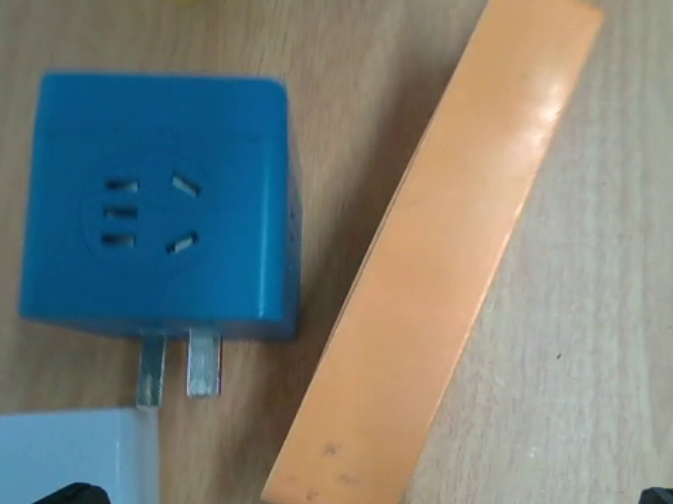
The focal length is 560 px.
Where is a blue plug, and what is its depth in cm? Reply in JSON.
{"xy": [165, 230], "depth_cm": 12.4}
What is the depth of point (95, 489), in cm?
9.0
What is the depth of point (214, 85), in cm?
12.8
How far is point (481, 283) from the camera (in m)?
0.137
